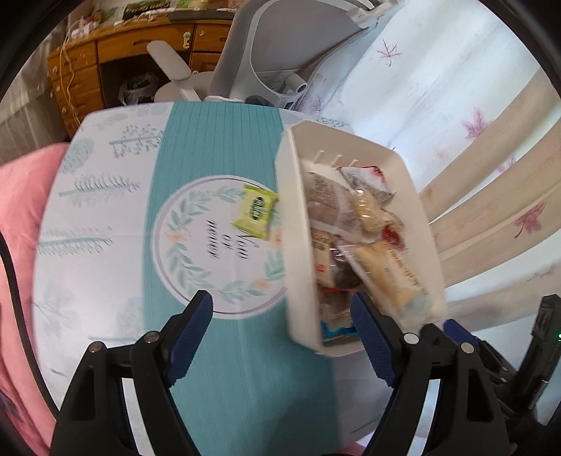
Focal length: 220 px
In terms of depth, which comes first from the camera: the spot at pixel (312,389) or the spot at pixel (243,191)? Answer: the spot at pixel (312,389)
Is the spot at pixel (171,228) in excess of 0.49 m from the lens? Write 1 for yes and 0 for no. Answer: 0
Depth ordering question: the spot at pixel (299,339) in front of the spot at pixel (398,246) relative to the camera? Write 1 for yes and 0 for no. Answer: 1
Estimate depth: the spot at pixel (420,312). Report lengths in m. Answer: 0.239 m
